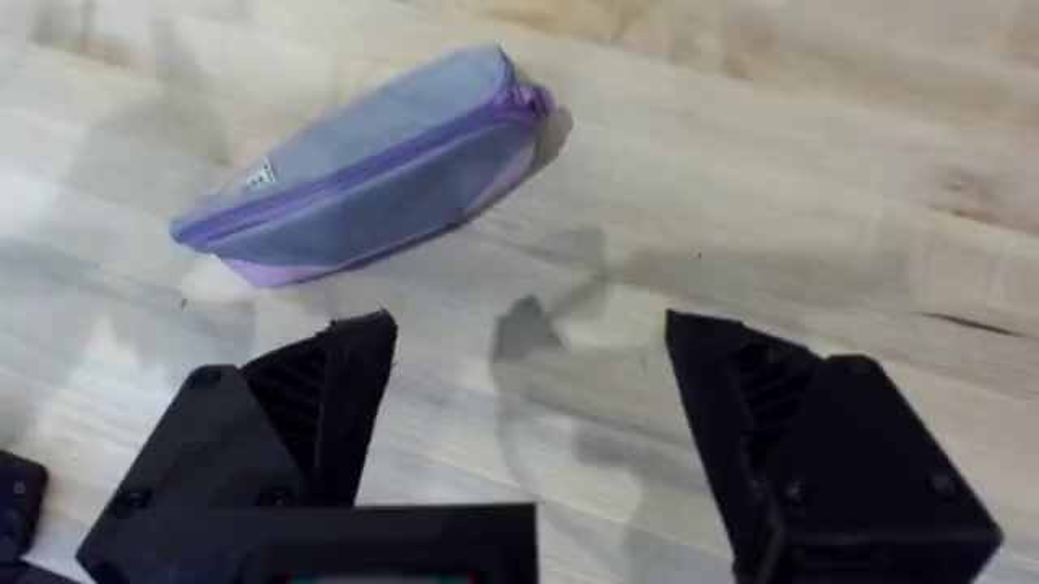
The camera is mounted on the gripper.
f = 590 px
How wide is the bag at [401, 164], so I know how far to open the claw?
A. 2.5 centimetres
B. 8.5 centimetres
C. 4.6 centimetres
B. 8.5 centimetres
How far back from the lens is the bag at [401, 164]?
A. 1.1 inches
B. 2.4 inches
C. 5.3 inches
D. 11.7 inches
D. 11.7 inches
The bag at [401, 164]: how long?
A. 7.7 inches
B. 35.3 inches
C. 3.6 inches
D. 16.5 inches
A. 7.7 inches
